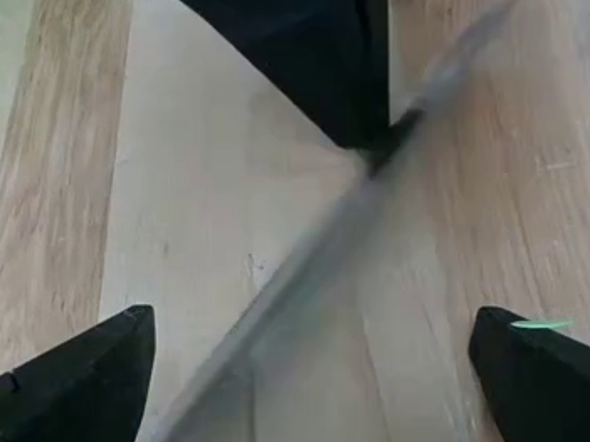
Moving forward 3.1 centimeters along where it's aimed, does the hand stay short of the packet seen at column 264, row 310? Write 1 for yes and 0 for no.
0
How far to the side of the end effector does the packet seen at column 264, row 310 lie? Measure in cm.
left by 1.1 centimeters
